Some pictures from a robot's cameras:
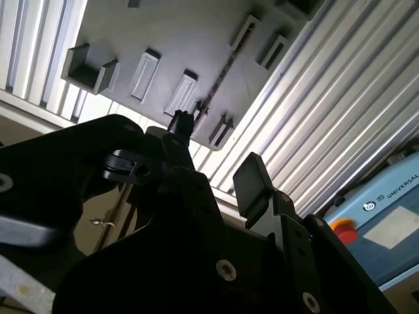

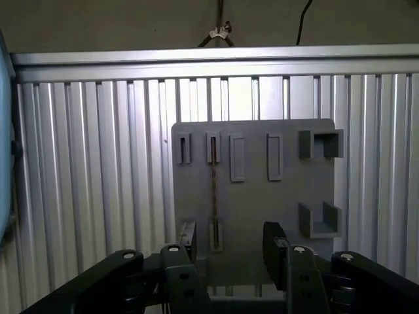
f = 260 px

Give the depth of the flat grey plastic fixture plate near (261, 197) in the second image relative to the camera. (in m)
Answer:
0.332m
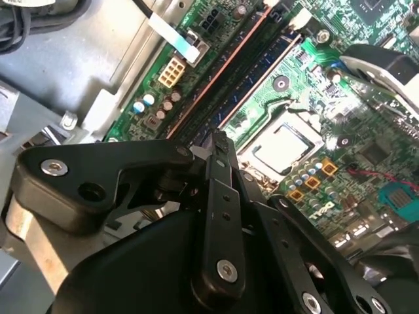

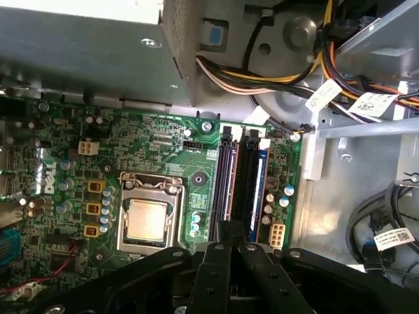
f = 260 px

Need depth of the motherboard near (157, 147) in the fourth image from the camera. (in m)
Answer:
0.210m
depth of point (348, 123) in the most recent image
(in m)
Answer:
0.212m
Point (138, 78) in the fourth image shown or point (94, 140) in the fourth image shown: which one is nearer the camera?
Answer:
Point (138, 78) in the fourth image shown
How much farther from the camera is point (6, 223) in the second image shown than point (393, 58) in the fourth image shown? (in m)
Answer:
0.143m
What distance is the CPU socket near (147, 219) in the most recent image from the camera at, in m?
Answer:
0.208m
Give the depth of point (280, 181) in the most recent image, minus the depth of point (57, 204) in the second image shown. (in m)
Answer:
-0.126m
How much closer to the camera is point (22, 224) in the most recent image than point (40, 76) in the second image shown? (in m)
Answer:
0.111m
